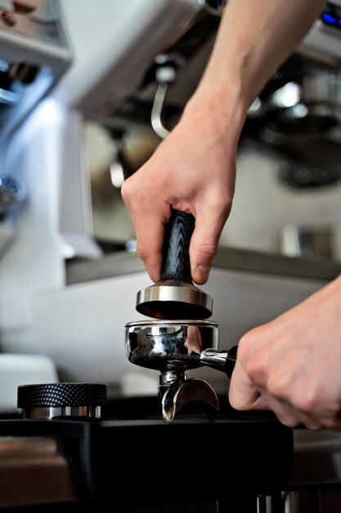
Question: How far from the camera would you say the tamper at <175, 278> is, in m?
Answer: around 0.855 m

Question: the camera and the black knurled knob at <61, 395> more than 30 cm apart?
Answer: yep

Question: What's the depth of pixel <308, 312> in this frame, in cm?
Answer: around 69.0 cm

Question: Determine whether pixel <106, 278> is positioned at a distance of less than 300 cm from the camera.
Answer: yep

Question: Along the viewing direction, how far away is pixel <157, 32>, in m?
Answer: around 1.170 m

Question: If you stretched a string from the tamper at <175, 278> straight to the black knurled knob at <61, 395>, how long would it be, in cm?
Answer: around 13.7 cm

